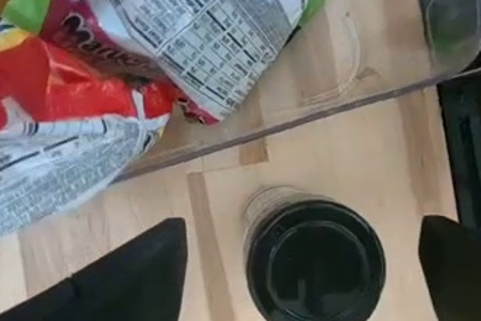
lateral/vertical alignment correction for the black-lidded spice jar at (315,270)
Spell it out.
Right: zero centimetres, down: three centimetres
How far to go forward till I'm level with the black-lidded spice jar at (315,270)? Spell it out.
Three centimetres
